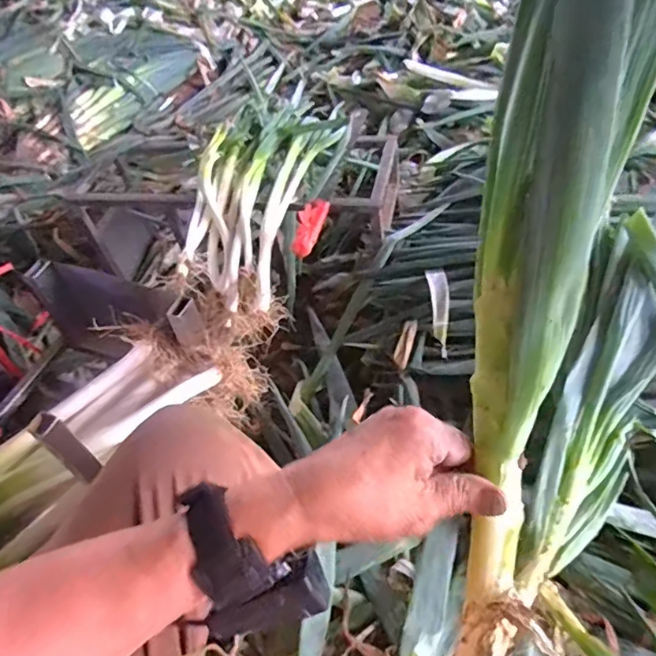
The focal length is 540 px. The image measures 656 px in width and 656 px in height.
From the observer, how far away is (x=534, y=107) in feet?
1.04

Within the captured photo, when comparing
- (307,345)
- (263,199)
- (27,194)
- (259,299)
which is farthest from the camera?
(27,194)

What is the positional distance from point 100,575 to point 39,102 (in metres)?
1.83

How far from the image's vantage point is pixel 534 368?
302 millimetres

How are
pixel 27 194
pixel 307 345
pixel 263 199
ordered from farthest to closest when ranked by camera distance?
1. pixel 27 194
2. pixel 307 345
3. pixel 263 199

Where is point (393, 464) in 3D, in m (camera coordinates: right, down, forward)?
(0.035, 0.073, 0.291)

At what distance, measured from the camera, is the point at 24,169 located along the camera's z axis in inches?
61.94

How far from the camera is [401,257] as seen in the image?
0.98 m

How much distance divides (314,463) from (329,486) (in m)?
0.02

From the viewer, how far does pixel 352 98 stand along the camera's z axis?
1.72m

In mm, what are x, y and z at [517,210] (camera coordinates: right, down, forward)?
(110, -68, 314)

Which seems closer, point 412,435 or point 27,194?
point 412,435

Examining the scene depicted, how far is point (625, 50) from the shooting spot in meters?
0.29

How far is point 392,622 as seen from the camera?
1.985 feet

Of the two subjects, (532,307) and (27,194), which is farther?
(27,194)

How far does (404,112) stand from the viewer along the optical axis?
153.9cm

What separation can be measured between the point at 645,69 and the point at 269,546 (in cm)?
32.7

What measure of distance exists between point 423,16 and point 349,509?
184.8 centimetres

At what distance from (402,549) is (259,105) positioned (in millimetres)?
908

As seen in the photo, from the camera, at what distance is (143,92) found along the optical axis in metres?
1.75

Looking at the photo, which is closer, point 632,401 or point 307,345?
point 632,401

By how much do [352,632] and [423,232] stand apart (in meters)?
0.68

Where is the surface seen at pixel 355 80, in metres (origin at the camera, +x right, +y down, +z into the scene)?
(0.087, -0.795, 1.735)
